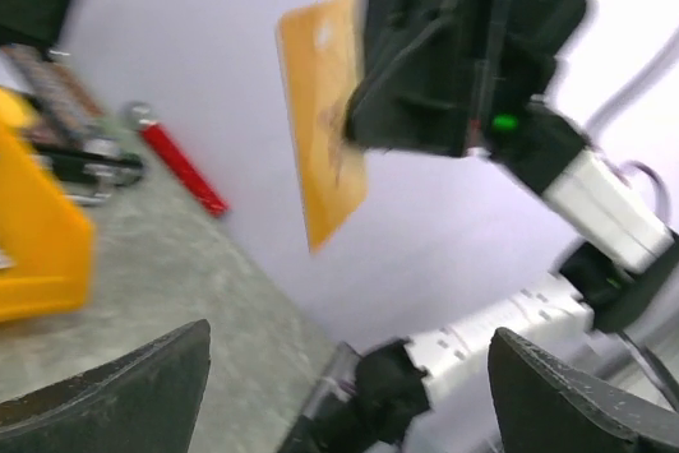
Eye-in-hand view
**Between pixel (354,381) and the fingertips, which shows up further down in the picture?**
Pixel (354,381) is further down in the picture.

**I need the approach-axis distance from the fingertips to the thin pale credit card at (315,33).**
Approx. 92 mm.

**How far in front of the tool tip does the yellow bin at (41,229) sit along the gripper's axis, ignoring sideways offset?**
196 mm.

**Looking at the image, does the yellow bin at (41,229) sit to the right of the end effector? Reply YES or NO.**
NO

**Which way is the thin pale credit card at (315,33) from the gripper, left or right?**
Should be left.

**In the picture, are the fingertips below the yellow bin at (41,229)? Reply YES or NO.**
YES.

